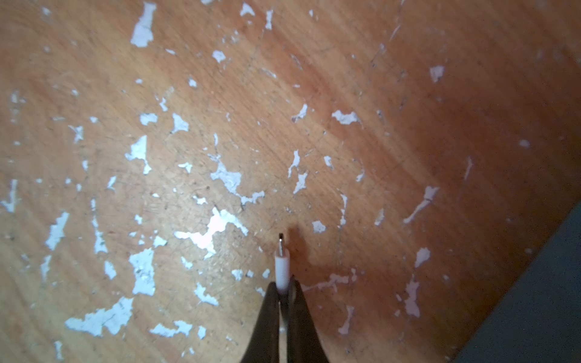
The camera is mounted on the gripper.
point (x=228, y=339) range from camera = 11 cm
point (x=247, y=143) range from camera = 10 cm
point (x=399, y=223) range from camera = 10 cm
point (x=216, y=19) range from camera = 9 cm
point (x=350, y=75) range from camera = 9 cm
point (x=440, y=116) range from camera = 9 cm
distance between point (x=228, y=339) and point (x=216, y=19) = 15 cm
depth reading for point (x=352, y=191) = 10 cm
